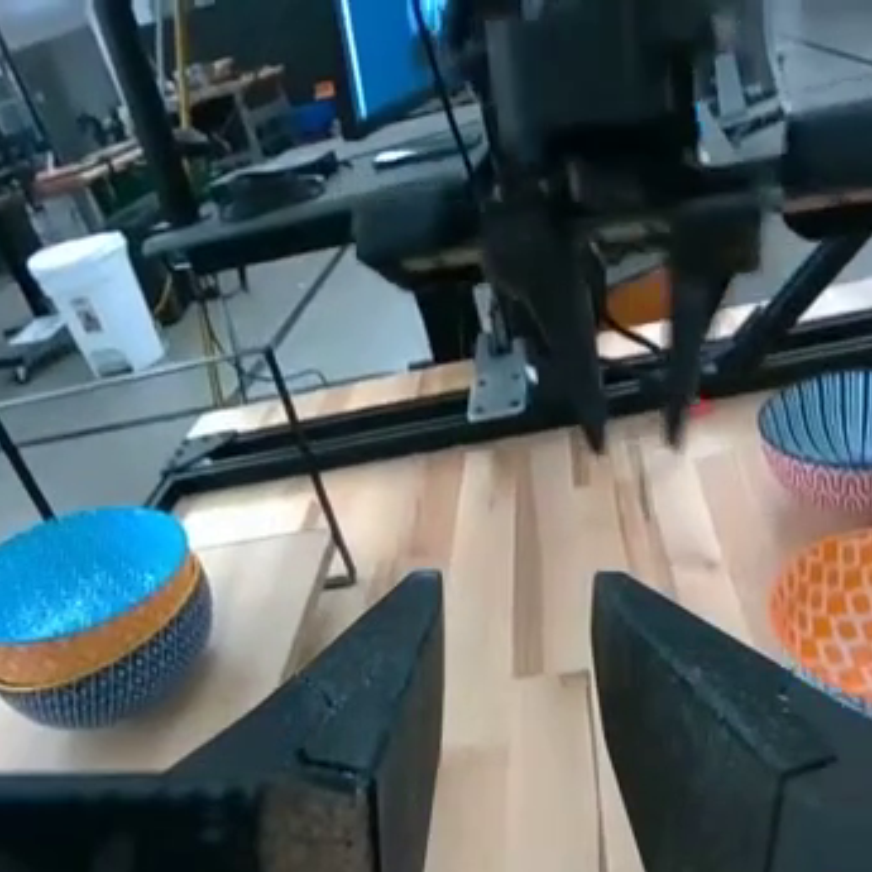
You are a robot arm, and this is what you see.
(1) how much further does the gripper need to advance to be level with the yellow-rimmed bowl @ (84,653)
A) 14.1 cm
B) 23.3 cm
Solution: B
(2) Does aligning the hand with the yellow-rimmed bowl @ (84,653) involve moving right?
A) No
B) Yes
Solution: A
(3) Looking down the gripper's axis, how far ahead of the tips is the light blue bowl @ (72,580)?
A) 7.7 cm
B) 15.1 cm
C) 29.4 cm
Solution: C
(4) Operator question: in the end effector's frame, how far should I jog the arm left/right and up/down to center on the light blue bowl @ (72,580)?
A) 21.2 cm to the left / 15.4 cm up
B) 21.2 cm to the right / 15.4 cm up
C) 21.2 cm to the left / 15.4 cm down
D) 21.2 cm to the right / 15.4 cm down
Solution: C
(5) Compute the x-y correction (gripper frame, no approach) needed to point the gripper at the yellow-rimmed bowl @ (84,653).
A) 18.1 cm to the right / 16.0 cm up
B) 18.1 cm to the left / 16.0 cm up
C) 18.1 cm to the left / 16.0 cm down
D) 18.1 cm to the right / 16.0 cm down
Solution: C
